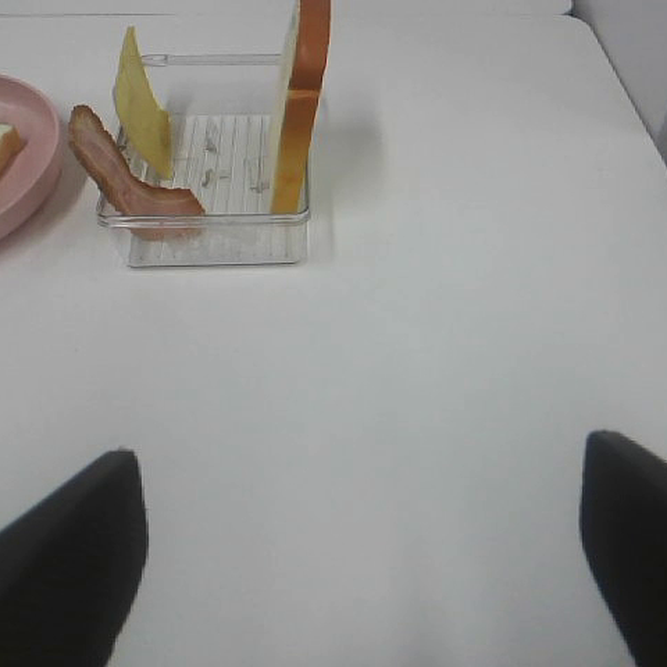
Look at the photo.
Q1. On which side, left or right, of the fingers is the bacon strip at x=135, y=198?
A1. left

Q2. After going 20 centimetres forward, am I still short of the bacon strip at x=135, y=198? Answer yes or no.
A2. yes

